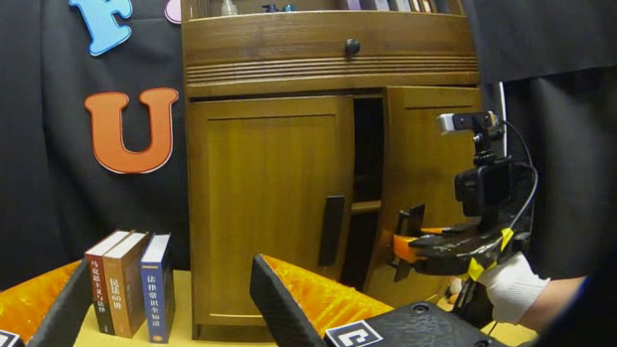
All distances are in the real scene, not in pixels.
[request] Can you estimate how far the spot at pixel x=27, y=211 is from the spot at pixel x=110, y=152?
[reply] I get 34.6 cm.
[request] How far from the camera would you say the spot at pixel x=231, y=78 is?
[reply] 46.4 cm from the camera.
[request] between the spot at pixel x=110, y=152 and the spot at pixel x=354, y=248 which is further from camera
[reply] I'd go with the spot at pixel x=110, y=152.
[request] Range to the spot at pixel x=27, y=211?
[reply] It's about 64.2 cm away.
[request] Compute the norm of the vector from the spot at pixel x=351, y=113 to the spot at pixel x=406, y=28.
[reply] Approximately 20.9 cm.
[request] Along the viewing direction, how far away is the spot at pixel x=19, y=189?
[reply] The camera is 61.1 cm from the spot at pixel x=19, y=189.
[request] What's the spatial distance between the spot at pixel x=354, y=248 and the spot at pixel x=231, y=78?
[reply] I get 40.6 cm.
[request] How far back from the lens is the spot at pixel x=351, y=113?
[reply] Estimated at 51.5 cm.
